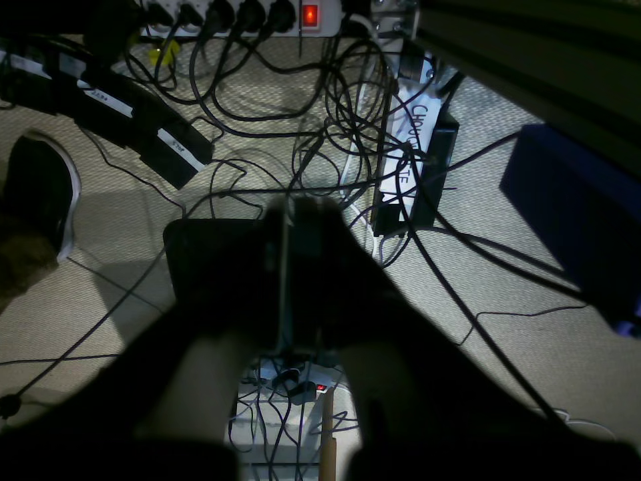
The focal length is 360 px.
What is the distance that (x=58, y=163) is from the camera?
2.163ft

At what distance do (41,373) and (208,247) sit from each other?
717 millimetres

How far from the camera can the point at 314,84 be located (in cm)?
60.5

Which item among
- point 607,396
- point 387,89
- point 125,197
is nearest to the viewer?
point 387,89

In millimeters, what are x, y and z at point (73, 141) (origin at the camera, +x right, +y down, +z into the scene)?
(-467, -187, 660)

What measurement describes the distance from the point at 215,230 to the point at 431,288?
0.544 metres

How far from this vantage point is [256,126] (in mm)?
651

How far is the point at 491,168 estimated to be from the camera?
74.4cm

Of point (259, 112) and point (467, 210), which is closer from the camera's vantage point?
point (259, 112)

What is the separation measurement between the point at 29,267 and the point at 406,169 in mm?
709

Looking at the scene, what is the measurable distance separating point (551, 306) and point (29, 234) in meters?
1.189

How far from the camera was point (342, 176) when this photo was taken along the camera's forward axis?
0.696 m

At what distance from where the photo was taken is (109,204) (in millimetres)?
724

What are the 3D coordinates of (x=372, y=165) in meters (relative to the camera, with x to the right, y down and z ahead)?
(0.094, -0.137, 0.666)

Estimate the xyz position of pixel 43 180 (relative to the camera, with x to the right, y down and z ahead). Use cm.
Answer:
(-53.2, -11.5, 66.5)

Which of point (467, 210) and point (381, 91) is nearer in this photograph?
point (381, 91)

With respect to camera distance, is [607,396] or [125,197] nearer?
[125,197]

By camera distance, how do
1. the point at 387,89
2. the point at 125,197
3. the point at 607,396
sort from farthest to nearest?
the point at 607,396 > the point at 125,197 > the point at 387,89

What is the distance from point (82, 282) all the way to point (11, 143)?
1.095 feet

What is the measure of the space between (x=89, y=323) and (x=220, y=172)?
582 millimetres

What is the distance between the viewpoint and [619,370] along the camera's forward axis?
1041 millimetres

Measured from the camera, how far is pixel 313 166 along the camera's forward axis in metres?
0.689

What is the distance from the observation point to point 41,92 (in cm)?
54.5
